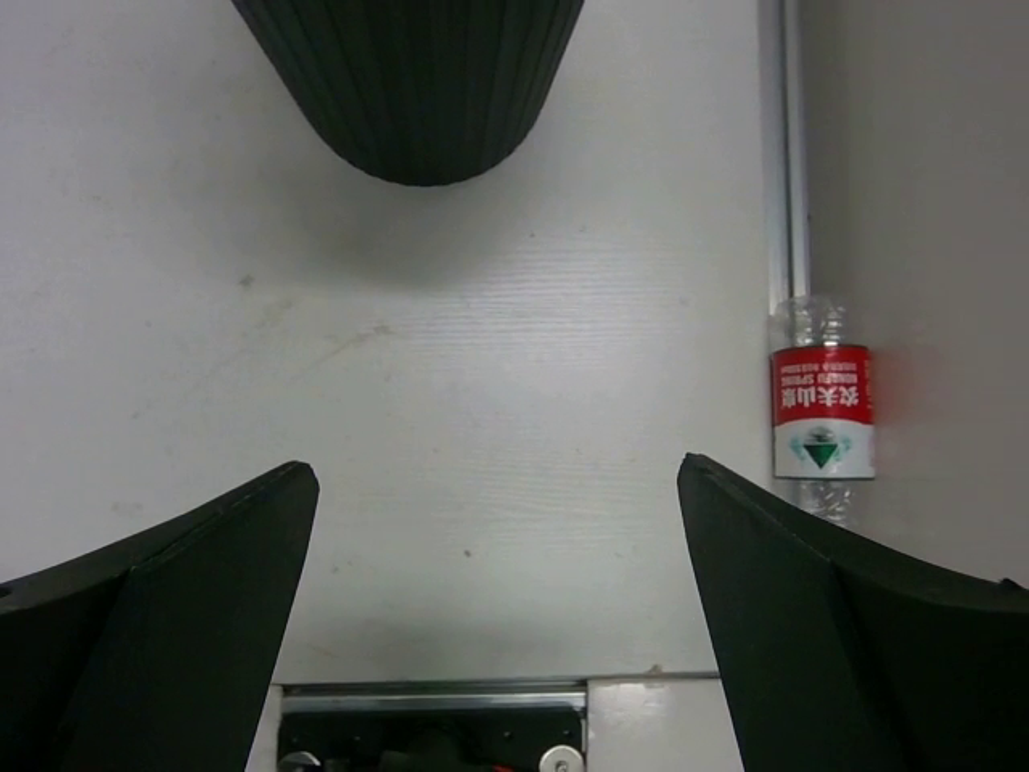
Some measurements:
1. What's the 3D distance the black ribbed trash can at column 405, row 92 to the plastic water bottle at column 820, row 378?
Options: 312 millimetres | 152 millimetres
312 millimetres
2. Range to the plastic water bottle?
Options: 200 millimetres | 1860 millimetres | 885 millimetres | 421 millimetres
421 millimetres
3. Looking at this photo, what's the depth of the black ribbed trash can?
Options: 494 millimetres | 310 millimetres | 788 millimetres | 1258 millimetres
310 millimetres
